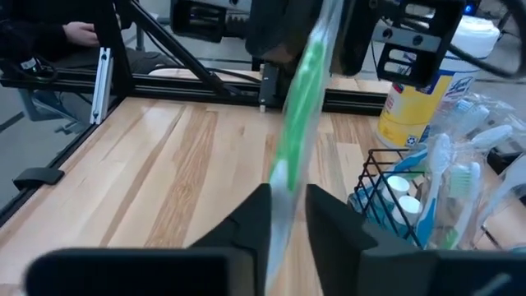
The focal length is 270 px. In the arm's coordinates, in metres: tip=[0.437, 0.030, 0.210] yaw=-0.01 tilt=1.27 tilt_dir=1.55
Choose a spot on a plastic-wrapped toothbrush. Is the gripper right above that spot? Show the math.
Plastic-wrapped toothbrush: pixel (306, 94)
Where the gripper would land: (288, 194)
Offset right in the picture ≈ 0.006 m
Offset up in the picture ≈ 0.022 m
Picture right, in the arm's axes = (cos(yaw), sin(yaw)) = (cos(-0.01), sin(-0.01)) = (1.000, -0.010)
Picture up, in the arm's axes = (-sin(yaw), cos(yaw)) = (0.010, 1.000)
Move = offset right × picture right + offset up × picture up = 0.006 × (1.000, -0.010) + 0.022 × (0.010, 1.000) = (0.006, 0.022) m
Target = tip + move = (0.437, 0.030) + (0.006, 0.022) = (0.443, 0.052) m
Distance to move = √(0.006² + 0.022²) = 0.023 m
Lined up (within 0.02 m)? 0.023 ≥ 0.02, so no
